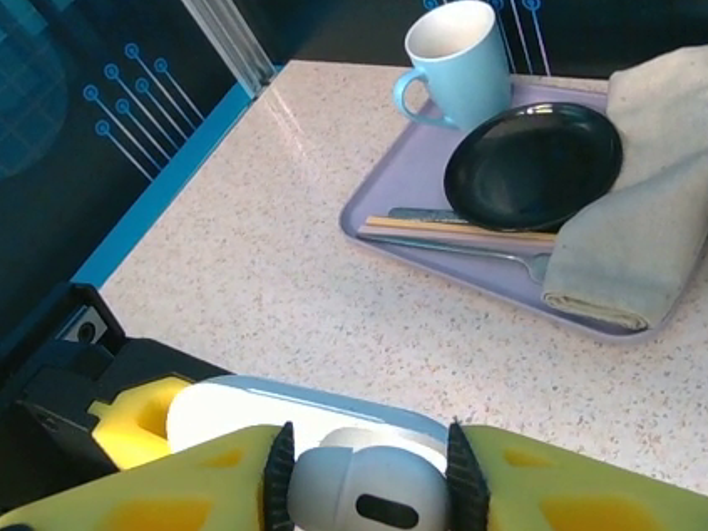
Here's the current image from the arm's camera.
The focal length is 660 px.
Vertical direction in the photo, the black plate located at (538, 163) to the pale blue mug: up.
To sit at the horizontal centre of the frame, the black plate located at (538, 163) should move left.
